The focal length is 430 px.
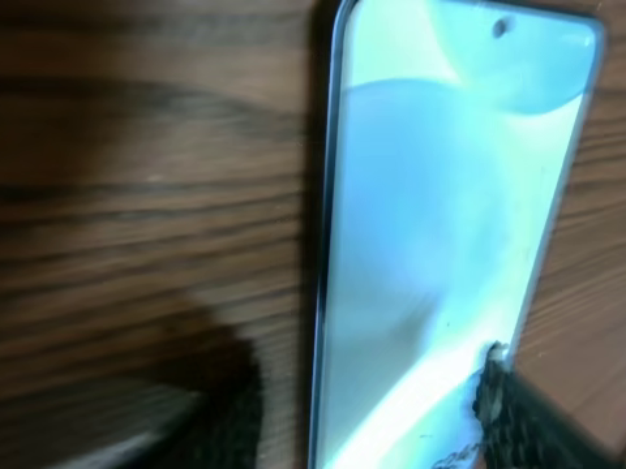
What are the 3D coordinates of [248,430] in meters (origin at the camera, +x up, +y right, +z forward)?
(-0.042, -0.014, 0.092)

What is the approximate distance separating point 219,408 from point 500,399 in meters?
0.05

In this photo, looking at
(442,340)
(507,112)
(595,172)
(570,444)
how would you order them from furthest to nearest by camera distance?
(595,172), (442,340), (507,112), (570,444)

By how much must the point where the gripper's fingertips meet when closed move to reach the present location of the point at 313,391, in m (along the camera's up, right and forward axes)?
(-0.006, -0.008, 0.012)

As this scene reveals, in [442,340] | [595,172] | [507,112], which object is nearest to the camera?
[507,112]

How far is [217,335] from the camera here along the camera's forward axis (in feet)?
0.29

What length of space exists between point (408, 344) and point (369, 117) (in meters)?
0.06

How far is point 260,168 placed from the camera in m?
0.08

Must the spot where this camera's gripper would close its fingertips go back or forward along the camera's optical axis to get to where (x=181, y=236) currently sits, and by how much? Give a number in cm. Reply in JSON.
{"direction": "back", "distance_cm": 1.7}

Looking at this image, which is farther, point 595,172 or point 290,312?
point 595,172

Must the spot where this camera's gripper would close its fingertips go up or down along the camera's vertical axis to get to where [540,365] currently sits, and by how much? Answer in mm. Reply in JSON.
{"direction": "down", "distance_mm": 23}

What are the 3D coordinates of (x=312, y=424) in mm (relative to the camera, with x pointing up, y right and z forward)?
(-49, 0, 109)

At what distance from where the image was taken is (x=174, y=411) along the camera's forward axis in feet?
0.30

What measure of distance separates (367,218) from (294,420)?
0.194ft

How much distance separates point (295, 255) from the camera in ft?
0.30

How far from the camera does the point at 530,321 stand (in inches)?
6.00

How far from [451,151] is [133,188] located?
62 mm

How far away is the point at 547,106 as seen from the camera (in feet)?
0.32

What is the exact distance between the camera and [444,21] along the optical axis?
7.6cm

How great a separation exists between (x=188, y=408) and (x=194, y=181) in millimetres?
50

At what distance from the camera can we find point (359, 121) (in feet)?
0.26

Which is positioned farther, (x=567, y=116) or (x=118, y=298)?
(x=567, y=116)

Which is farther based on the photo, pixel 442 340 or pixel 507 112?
pixel 442 340

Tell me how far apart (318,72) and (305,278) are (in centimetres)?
4.3

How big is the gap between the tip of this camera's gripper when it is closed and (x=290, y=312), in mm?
21

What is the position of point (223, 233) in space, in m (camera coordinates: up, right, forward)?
(0.000, -0.016, 0.081)

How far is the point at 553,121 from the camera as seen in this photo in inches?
3.96
